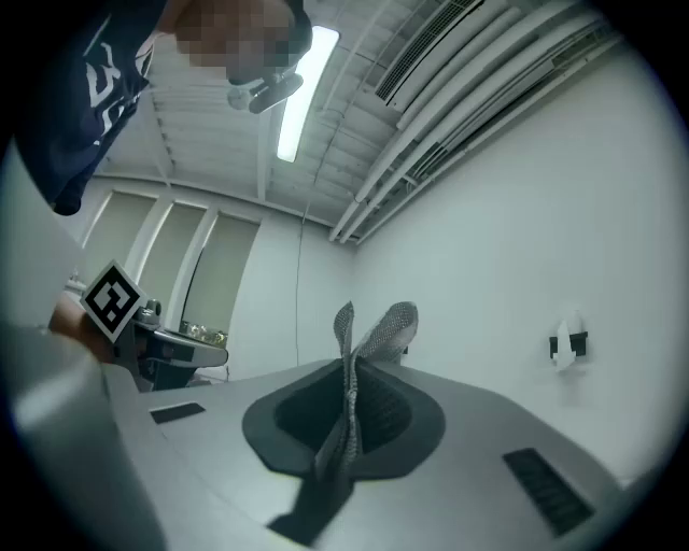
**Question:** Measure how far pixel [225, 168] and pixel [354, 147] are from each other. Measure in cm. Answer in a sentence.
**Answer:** The direct distance between pixel [225, 168] and pixel [354, 147] works out to 190 cm.

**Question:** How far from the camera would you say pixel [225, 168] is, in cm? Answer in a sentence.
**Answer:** The range from the camera to pixel [225, 168] is 181 cm.

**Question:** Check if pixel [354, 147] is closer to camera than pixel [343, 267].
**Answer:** Yep

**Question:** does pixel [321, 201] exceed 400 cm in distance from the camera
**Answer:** Nope

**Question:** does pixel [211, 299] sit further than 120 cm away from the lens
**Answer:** Yep

